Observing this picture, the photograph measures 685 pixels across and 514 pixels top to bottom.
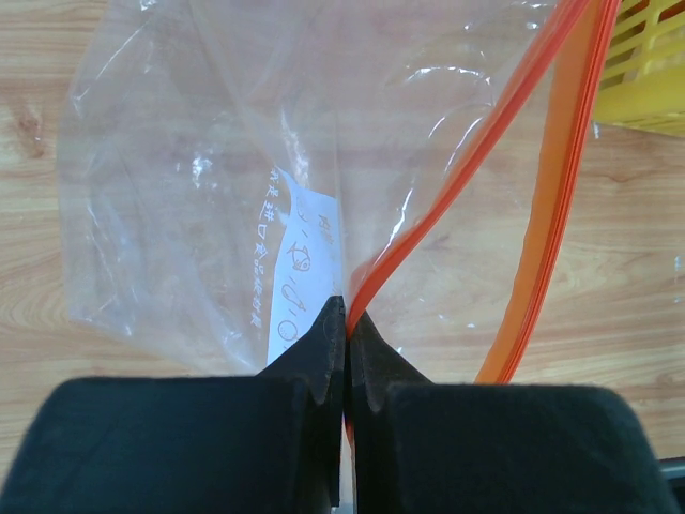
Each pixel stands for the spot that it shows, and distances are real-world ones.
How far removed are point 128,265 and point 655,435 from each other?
458 mm

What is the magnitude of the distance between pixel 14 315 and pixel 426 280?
28.4cm

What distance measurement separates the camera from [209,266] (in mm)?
290

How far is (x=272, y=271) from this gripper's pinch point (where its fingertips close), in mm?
158

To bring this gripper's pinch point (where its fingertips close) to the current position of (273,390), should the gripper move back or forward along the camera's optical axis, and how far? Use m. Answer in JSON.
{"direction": "back", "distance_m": 0.114}

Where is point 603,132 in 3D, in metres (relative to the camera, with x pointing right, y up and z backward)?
(0.200, 0.101, -0.326)

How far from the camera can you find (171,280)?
11.29 inches

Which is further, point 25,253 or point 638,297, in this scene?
point 638,297

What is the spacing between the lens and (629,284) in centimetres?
34.6

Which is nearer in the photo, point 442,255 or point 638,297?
point 442,255

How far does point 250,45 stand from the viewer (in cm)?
27.8

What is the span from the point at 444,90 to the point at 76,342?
1.025 ft

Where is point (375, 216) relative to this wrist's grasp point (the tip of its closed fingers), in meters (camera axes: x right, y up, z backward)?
(0.020, 0.050, -0.155)

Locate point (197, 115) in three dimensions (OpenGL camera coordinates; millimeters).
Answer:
(-101, 97, -277)

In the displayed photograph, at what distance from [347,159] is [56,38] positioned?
198 mm

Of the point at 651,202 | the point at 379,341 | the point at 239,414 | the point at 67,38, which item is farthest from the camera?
the point at 651,202

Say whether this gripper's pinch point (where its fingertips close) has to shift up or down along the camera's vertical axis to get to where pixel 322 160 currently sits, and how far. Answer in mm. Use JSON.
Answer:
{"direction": "up", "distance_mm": 89}

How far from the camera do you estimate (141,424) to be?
3.2 centimetres

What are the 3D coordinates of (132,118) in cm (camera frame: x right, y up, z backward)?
(-14.2, 9.3, -27.1)

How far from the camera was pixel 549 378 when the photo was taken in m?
0.344

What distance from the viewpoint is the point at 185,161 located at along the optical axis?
0.280m

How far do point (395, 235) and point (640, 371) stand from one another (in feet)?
0.827

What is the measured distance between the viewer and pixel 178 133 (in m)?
0.277

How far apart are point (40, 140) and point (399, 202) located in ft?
0.791

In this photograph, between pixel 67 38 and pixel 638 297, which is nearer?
pixel 67 38

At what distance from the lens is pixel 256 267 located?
0.968 feet

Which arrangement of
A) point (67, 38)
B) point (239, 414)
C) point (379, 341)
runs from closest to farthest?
point (239, 414) < point (379, 341) < point (67, 38)
